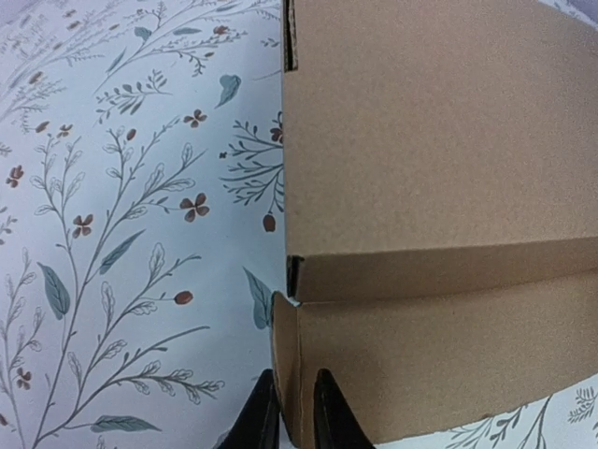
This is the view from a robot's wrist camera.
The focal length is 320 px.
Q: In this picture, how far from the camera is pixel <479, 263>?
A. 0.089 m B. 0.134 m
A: A. 0.089 m
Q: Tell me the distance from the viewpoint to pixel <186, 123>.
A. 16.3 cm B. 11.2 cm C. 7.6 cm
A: A. 16.3 cm
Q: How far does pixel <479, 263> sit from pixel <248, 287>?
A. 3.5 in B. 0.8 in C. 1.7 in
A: A. 3.5 in
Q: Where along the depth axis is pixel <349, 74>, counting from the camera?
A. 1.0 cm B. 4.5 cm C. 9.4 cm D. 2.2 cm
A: C. 9.4 cm
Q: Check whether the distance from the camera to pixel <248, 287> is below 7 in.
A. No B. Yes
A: B. Yes
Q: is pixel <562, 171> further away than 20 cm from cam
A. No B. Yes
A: A. No
